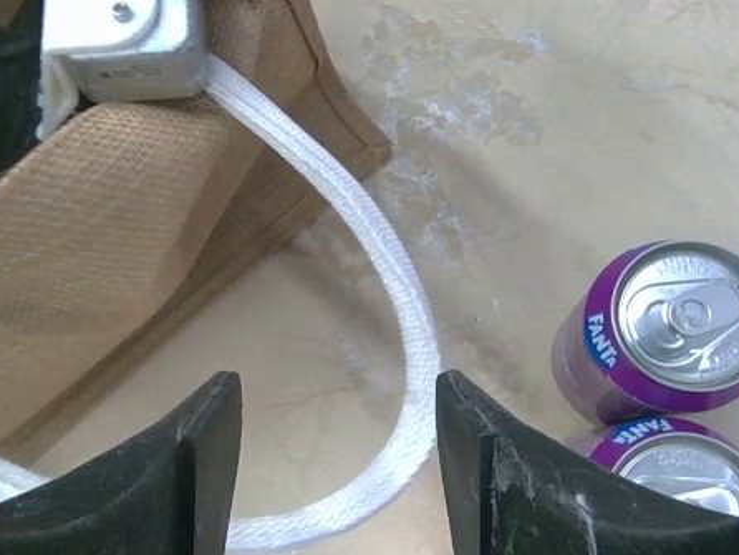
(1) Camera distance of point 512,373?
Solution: About 13.5 inches.
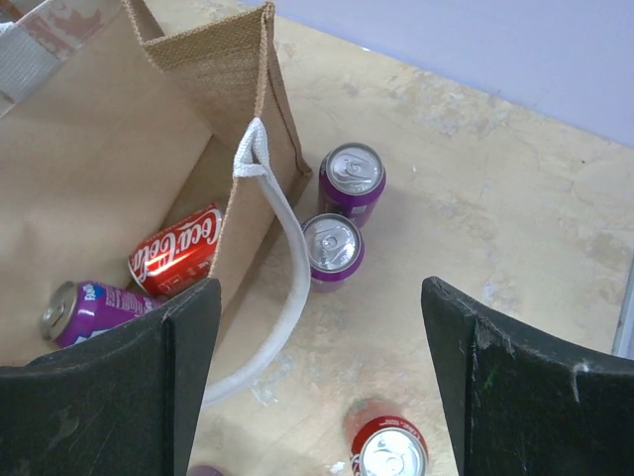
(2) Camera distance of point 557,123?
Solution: About 20.1 inches.
